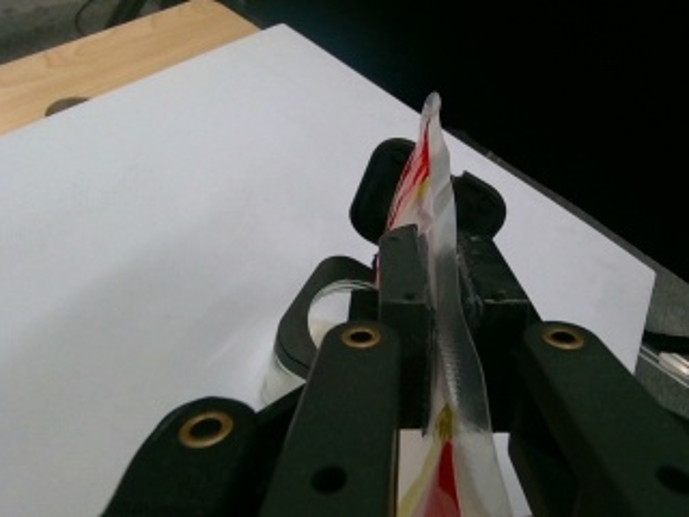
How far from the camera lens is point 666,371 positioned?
131.3cm

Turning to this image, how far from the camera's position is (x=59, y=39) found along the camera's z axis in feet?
4.613

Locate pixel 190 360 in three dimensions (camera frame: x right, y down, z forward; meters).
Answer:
(-0.095, 0.064, 0.301)

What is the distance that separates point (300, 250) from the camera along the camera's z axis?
1.214ft

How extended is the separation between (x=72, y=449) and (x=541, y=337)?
0.883ft

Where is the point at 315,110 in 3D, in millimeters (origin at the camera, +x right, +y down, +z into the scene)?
(-28, -148, 472)

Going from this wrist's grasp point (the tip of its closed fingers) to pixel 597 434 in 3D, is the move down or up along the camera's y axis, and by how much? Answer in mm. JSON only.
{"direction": "down", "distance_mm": 19}

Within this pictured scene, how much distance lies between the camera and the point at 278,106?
18.20 inches

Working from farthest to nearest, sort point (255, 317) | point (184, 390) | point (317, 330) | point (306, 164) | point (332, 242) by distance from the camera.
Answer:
point (306, 164)
point (332, 242)
point (255, 317)
point (184, 390)
point (317, 330)

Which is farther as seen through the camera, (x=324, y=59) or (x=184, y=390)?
(x=324, y=59)

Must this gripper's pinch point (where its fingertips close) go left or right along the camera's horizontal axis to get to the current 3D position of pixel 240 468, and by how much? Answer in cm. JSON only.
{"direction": "left", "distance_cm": 3.2}

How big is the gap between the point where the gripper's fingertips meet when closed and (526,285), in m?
0.330

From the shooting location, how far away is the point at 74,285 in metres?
0.310

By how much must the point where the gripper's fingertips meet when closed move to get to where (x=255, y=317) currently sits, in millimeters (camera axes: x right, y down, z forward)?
(-80, 39, 219)

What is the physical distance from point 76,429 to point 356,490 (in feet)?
0.876

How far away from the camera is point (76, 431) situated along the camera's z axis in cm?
26.4

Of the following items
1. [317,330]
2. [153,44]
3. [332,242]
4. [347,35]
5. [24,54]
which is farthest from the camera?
[24,54]

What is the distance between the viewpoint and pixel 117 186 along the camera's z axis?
362mm

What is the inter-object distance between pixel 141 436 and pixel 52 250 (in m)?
0.138

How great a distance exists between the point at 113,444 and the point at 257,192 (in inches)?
8.24

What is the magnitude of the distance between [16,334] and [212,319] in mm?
107

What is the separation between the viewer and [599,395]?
0.060m

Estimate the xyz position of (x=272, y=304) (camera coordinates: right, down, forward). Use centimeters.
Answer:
(-5.0, 3.3, 33.7)

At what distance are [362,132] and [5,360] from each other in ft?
1.115

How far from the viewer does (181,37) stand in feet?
1.688

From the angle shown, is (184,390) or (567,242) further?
(567,242)

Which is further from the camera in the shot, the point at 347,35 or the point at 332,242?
the point at 347,35
